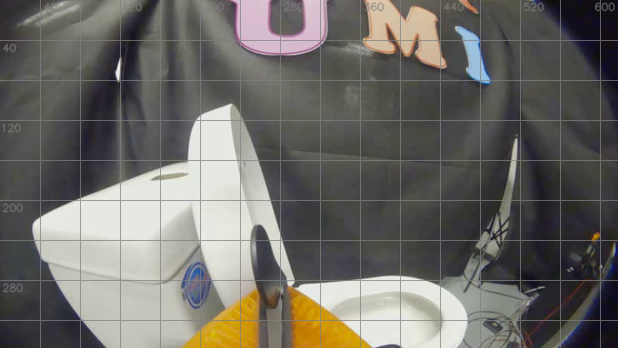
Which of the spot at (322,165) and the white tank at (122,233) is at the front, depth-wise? the white tank at (122,233)
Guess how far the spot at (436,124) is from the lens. 75.6 cm
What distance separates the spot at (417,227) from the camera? 79.1 cm
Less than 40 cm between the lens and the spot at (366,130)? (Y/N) N
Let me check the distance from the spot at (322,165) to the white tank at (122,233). 62.0 cm
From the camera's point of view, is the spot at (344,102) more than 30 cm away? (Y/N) Y
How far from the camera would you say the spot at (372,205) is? 75.1 cm
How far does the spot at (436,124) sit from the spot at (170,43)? 88.4 cm
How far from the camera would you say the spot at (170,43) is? 53.8 cm
